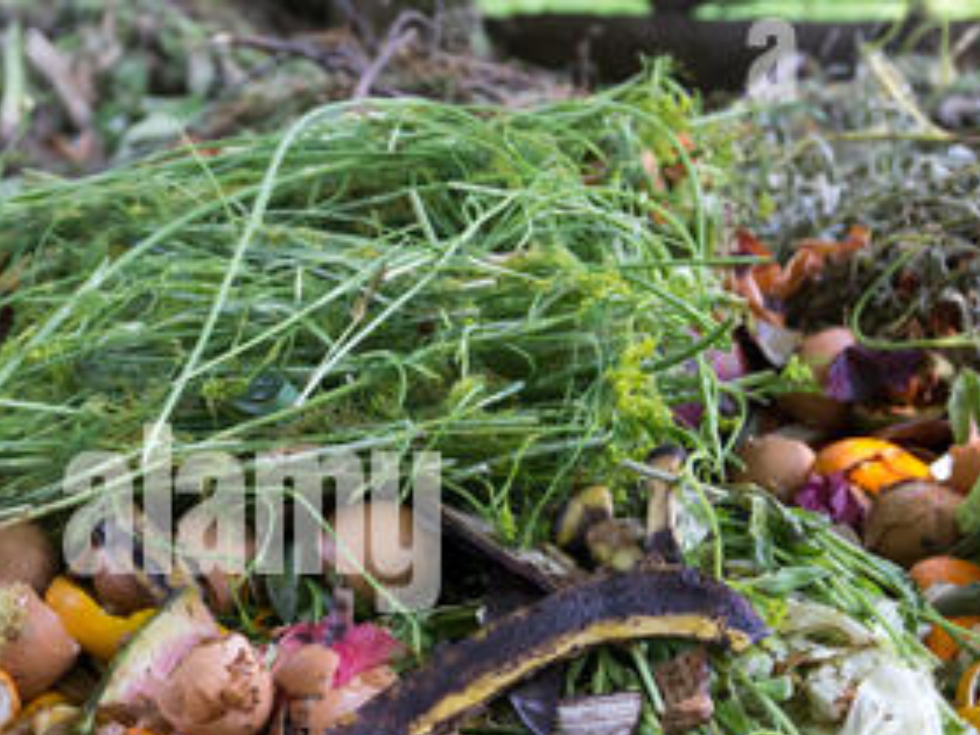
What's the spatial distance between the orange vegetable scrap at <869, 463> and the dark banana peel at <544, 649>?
About 0.289m

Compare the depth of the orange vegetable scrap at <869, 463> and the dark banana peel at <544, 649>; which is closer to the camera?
The dark banana peel

